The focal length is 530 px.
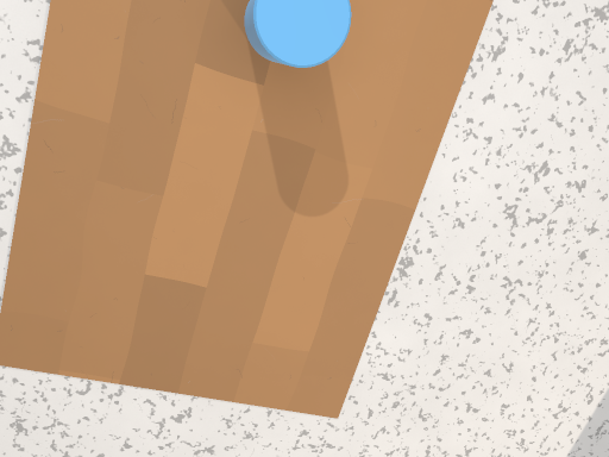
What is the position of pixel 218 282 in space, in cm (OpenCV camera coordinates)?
(-5.4, 3.4, 33.2)

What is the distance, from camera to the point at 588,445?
429 millimetres

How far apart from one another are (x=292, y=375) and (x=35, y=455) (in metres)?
0.176

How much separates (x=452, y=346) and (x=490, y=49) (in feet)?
0.653

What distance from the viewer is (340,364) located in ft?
1.199

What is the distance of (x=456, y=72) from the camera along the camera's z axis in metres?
0.314

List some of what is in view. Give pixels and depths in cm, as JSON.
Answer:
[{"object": "cylinder", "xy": [297, 30], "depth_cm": 22.4}]

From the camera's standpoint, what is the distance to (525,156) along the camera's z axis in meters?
0.340

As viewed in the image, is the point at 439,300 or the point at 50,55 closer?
the point at 50,55

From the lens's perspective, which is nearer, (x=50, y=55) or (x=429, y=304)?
(x=50, y=55)

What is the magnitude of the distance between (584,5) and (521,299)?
7.50 inches

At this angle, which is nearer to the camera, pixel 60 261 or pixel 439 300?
pixel 60 261

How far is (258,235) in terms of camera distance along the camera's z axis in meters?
0.326

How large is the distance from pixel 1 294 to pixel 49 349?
0.143 ft

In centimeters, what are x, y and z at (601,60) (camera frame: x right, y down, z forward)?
(18.2, -10.3, 32.7)

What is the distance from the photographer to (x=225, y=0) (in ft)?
0.925

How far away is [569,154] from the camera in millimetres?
344

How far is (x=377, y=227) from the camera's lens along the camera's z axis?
33.7cm
